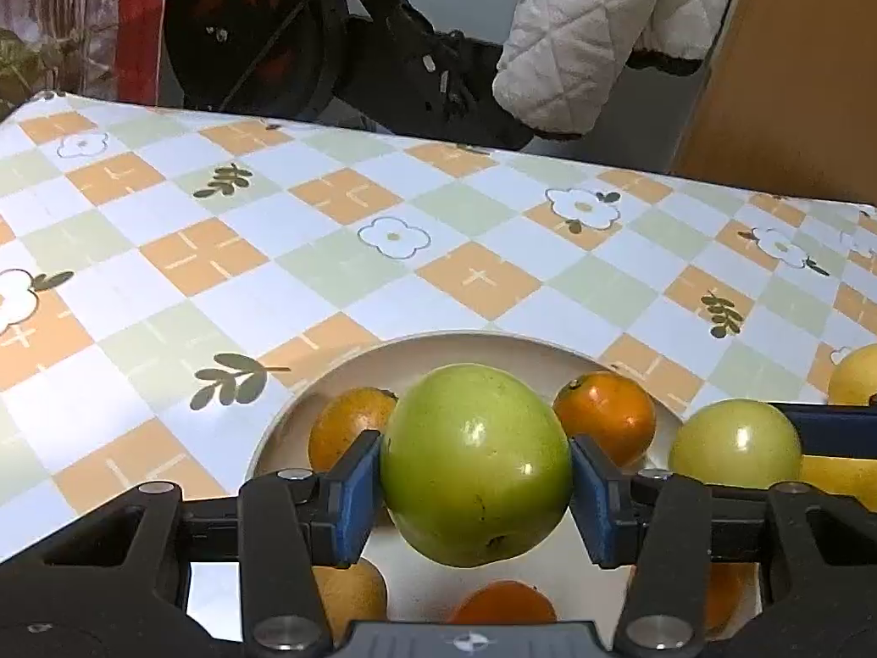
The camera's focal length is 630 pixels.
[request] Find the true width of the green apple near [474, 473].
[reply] About 4.2 centimeters.
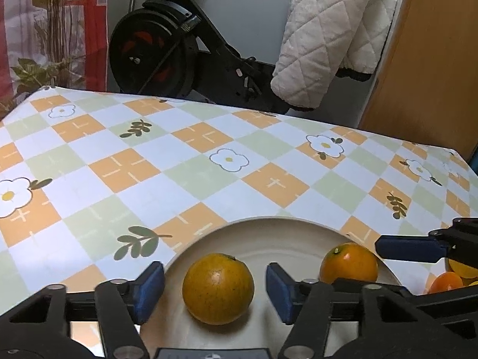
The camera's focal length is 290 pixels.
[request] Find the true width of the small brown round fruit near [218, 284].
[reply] About 4.2 centimeters.
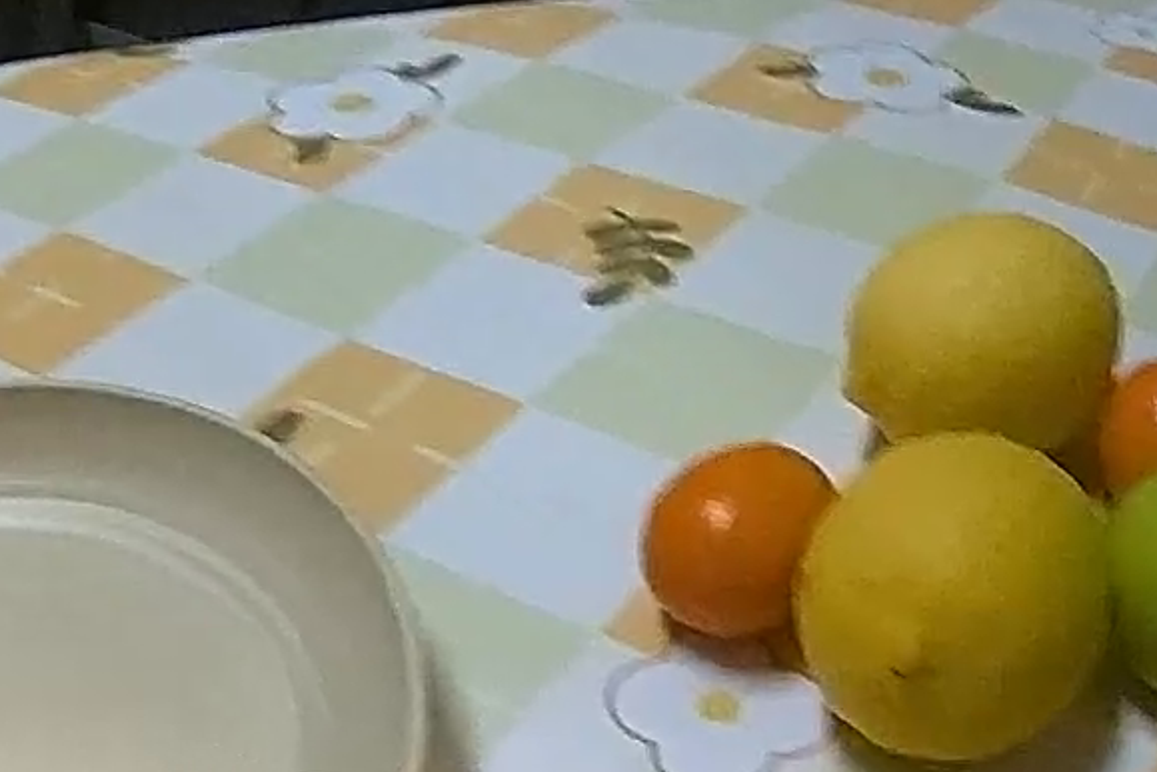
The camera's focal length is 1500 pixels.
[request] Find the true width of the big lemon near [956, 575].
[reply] About 6.0 centimeters.
